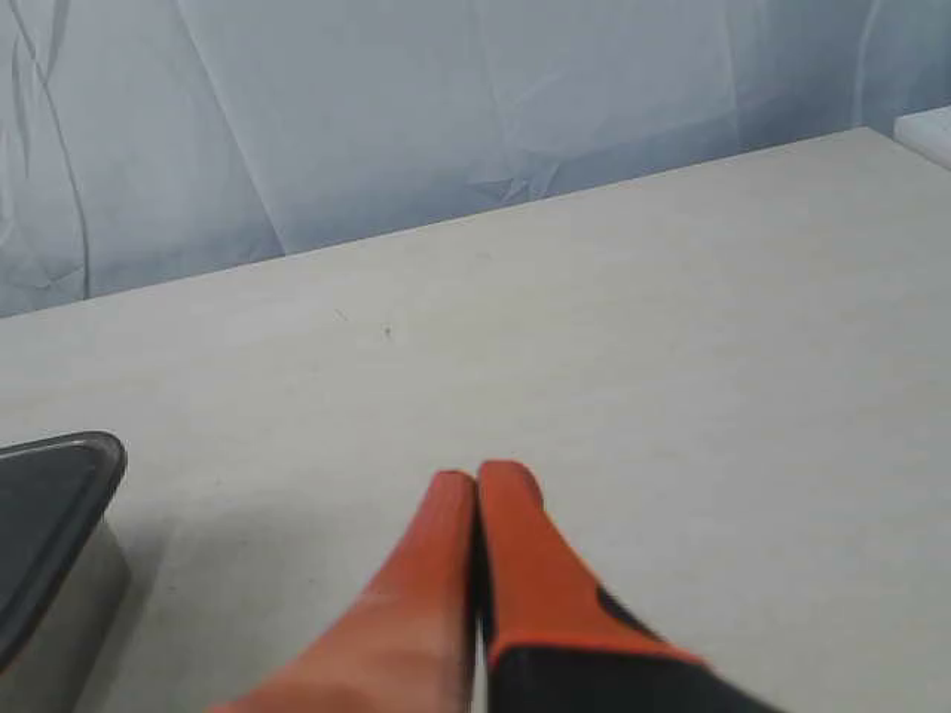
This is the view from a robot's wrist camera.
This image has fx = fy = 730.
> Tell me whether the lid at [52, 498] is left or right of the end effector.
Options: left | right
left
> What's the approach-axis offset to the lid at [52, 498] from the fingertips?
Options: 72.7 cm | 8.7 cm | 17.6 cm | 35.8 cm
17.6 cm
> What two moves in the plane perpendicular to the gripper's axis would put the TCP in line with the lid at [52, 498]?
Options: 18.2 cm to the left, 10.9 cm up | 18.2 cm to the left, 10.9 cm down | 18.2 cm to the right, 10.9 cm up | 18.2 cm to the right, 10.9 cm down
18.2 cm to the left, 10.9 cm down
